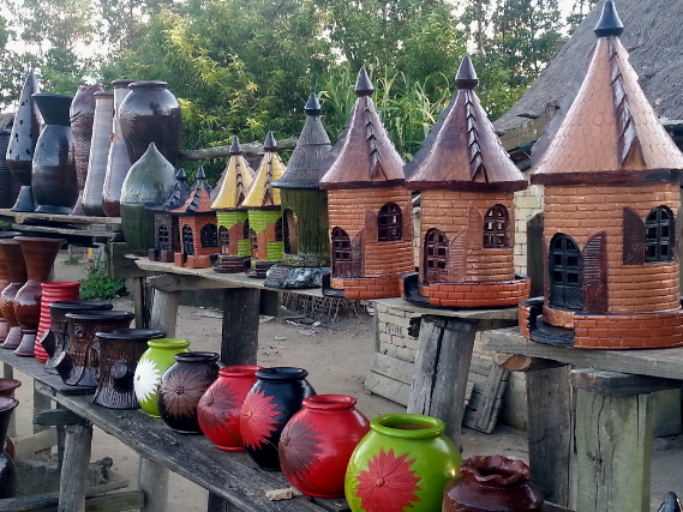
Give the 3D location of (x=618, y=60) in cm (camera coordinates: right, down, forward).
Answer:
(68, -48, 191)

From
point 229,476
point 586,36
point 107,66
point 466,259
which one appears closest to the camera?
point 466,259

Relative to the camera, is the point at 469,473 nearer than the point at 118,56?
Yes

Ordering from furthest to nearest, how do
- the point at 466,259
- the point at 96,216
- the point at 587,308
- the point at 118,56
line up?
the point at 118,56
the point at 96,216
the point at 466,259
the point at 587,308

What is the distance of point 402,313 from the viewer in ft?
27.1

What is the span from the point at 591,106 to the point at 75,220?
3317 mm

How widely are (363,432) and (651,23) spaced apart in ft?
22.1

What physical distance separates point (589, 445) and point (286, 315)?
36.8 ft

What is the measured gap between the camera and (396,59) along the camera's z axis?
14764mm

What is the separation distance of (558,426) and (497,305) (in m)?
0.83

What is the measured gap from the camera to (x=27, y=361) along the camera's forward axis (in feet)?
14.5

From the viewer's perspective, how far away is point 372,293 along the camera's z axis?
8.37 ft

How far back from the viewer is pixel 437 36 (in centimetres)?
1373

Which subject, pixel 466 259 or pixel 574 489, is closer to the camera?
pixel 466 259

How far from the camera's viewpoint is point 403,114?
1094cm

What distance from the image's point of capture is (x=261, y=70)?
1434 cm

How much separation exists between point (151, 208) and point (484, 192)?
1.99 metres

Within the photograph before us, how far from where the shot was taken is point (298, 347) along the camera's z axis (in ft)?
36.4

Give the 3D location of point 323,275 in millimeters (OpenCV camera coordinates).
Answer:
(-62, 66, 2666)

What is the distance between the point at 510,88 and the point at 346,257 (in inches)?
579

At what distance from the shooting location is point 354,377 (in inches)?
370

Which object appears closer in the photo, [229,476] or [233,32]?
[229,476]

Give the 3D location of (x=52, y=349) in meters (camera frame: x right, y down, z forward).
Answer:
(-1.53, 0.49, 4.07)
